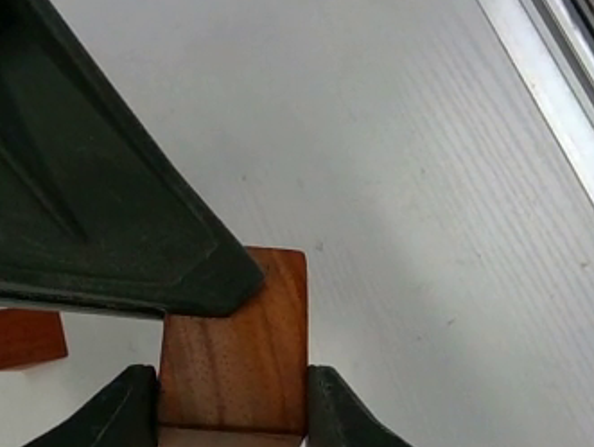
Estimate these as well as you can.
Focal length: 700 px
Input: I'd like the distance from the camera to the spot at (144,248). Answer in a sentence.
Output: The camera is separated from the spot at (144,248) by 14.0 centimetres.
Input: Given the spot at (449,146) and the spot at (13,245), return the one farther from the camera. Answer in a sentence.
Output: Out of the spot at (449,146) and the spot at (13,245), the one further from the camera is the spot at (449,146).
Input: depth check: the spot at (589,327) beyond the spot at (264,45)?
Output: No.
Input: Estimate depth: the spot at (521,162). Answer in a sentence.
Output: The range from the camera to the spot at (521,162) is 32.7 centimetres.
Input: What distance separates the spot at (390,42) from the camera? Answer in a sentence.
Output: The spot at (390,42) lies at roughly 35.0 centimetres from the camera.
Input: How far apart, point to point, are the spot at (589,327) and the spot at (390,42)? Answer in a sentence.
Output: The actual distance between the spot at (589,327) and the spot at (390,42) is close to 16.2 centimetres.
